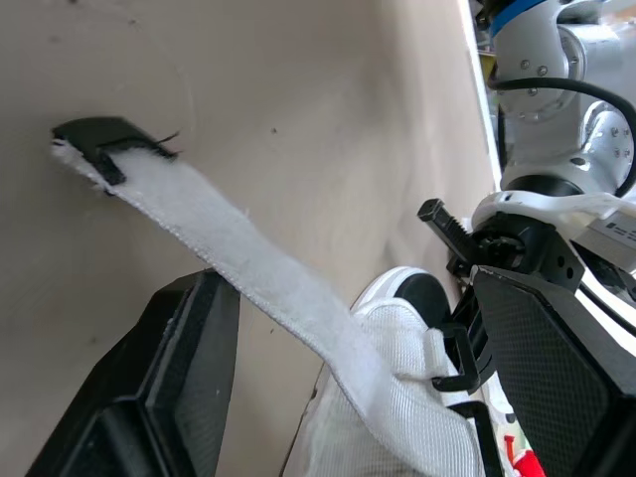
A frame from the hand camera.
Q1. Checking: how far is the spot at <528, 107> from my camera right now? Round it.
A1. Approx. 9 in.

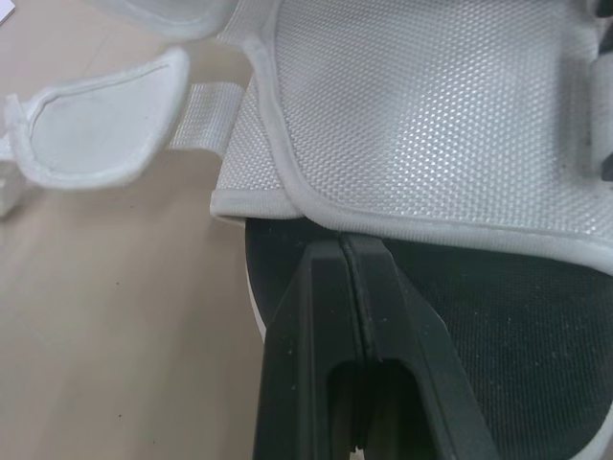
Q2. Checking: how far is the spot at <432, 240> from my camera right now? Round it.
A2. Approx. 3 in.

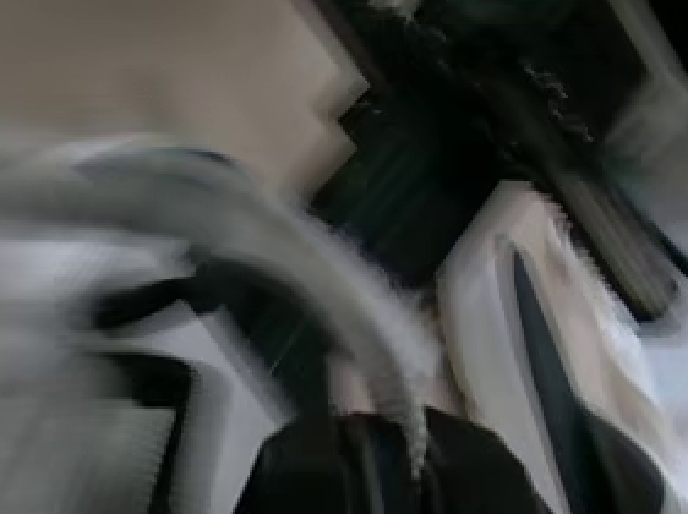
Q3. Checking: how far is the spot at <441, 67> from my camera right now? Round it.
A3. Approx. 7 in.

